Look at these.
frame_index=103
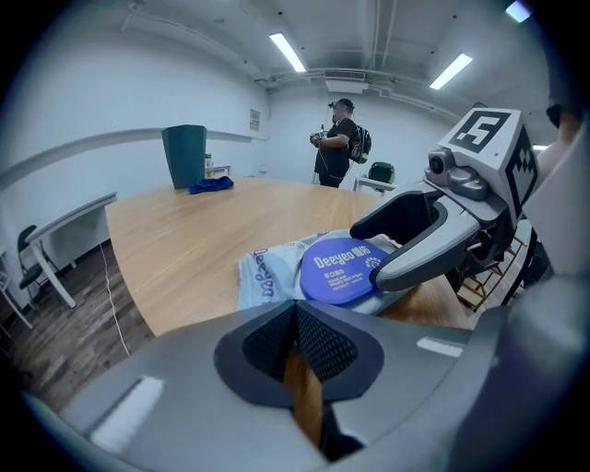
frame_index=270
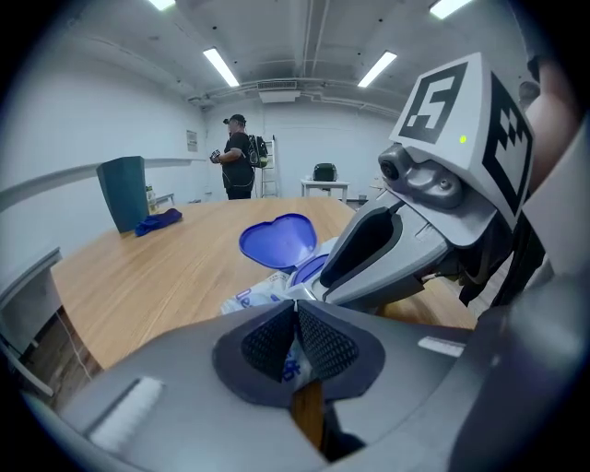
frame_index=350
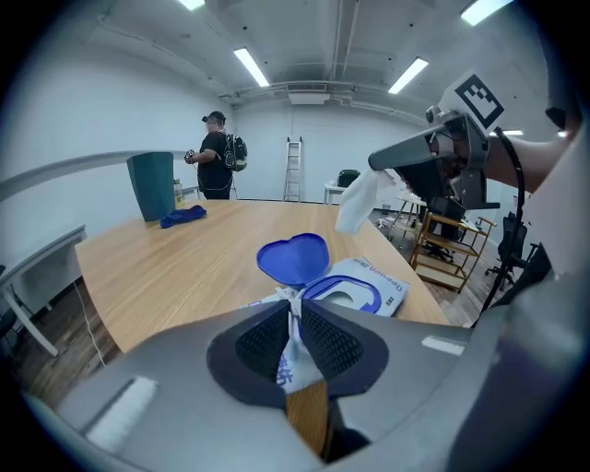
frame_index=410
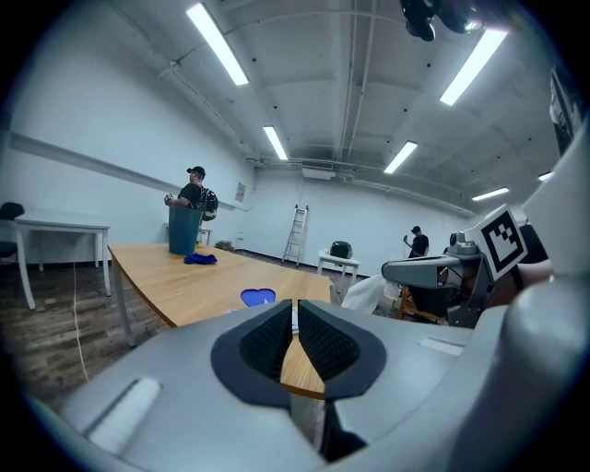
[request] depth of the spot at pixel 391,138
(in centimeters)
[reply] 253.2 cm.
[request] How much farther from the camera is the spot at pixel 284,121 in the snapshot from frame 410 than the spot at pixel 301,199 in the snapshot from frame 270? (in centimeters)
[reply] 201.0 cm.
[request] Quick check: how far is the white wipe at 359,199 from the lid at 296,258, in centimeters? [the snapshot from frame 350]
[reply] 12.4 cm.
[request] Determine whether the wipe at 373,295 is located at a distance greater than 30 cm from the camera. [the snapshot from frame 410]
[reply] No.
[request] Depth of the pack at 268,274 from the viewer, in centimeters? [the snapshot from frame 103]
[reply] 12.4 cm.
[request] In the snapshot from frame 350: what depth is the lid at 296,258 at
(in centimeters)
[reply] 18.5 cm.
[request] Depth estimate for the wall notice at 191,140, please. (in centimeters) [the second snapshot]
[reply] 265.1 cm.
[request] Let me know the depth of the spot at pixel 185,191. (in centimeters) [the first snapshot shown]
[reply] 48.2 cm.
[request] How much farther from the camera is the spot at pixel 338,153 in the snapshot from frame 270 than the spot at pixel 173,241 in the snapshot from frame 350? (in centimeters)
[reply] 309.6 cm.
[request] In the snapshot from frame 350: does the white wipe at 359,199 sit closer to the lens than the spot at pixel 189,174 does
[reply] Yes.
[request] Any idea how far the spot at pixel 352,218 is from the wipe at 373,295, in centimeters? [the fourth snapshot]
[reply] 413.8 cm.
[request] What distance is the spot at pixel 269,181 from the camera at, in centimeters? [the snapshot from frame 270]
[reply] 368.1 cm.
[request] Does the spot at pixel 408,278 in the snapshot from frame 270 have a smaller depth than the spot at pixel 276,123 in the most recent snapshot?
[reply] Yes.
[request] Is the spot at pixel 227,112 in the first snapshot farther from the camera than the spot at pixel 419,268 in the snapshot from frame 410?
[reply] Yes.
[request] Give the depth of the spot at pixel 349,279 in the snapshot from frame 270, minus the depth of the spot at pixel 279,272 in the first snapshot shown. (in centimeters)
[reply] -2.7 cm.
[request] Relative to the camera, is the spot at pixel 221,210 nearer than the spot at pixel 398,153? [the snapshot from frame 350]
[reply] No.
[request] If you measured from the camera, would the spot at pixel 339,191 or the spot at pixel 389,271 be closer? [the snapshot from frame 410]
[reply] The spot at pixel 389,271.
